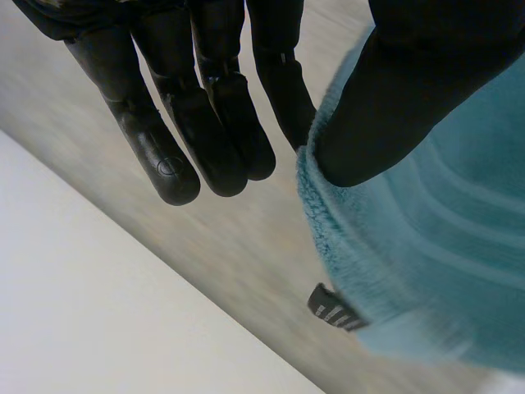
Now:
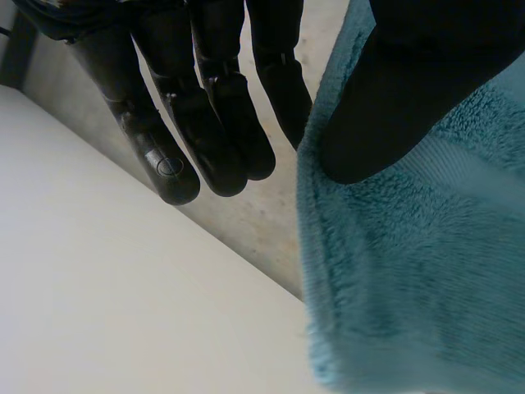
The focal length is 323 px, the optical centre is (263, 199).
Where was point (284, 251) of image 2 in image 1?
[165, 225]
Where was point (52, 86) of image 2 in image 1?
out of view
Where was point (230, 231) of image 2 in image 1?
[115, 203]
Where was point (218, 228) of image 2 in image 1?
[102, 198]
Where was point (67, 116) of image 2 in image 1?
out of view
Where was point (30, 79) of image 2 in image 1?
out of view
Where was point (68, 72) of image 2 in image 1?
out of view
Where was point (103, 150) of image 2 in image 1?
out of view
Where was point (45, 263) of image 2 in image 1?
out of view
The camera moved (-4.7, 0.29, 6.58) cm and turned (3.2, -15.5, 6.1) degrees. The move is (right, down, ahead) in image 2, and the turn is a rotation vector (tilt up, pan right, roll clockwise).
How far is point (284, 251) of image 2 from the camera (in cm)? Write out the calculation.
Same point in image 1: (165, 225)
Lens distortion: small
Without the rotation = (165, 225) rotated by (-3.2, 15.5, -6.1) degrees = (259, 247)
Disparity in x = 259 − 284 = -25 px
Pixels from centre = 259 − 263 = -4 px
Depth = (focal length × move right − pixels from centre × move ahead) ÷ disparity = (323 × (-4.7) − (-4) × 6.58) ÷ (-25) = (-1518.1 − (-26.32)) ÷ (-25) = -1491.78 ÷ (-25) = 59.7 cm
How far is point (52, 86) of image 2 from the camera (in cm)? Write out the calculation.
Same point in image 1: out of view, so can't triangulate
Depth ≈ 77.7 cm
